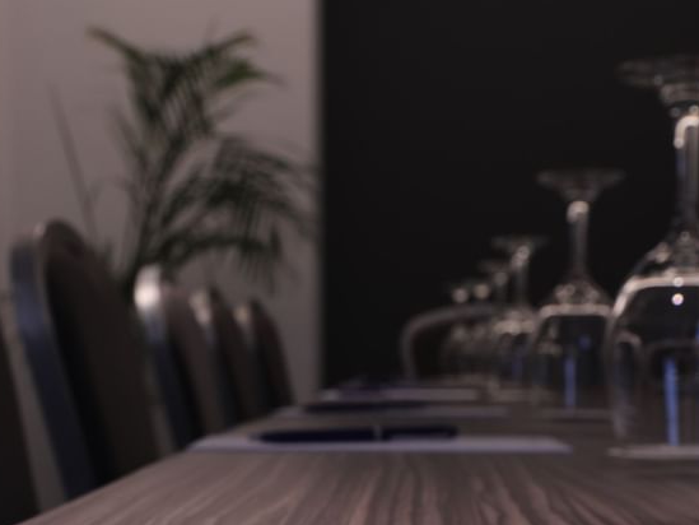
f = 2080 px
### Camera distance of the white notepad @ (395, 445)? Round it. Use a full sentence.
Along the camera's viewing axis, the white notepad @ (395, 445) is 125 centimeters out.

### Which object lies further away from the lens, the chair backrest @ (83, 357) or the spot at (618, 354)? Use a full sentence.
Between the chair backrest @ (83, 357) and the spot at (618, 354), the greater distance from the camera belongs to the chair backrest @ (83, 357).

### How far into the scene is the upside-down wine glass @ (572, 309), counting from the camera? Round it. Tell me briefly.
The depth of the upside-down wine glass @ (572, 309) is 142 centimeters.

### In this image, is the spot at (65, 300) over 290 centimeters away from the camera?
no

